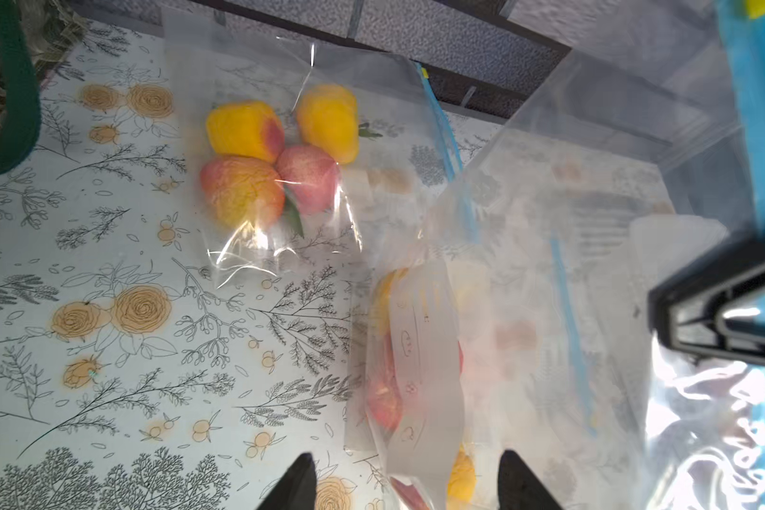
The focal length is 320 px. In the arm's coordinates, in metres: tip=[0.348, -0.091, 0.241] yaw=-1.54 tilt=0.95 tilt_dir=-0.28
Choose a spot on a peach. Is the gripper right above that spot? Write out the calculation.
Peach: pixel (241, 183)
Where the gripper would land: (305, 446)
Error right in the image ≈ -0.083 m
Error up in the image ≈ 0.190 m
Image right, in the arm's axes = (cos(yaw), sin(yaw)) = (cos(-1.54), sin(-1.54)) = (0.031, -1.000)
Image up, in the arm's axes = (-sin(yaw), cos(yaw)) = (1.000, 0.031)
Move = error right × image right + error up × image up = -0.083 × (0.031, -1.000) + 0.190 × (1.000, 0.031) = (0.187, 0.089) m
Goal = tip + move = (0.348, -0.091) + (0.187, 0.089) = (0.535, -0.002) m
Length of the move = √(0.187² + 0.089²) = 0.207 m
Lined up (within 0.02 m)? 0.207 ≥ 0.02, so no
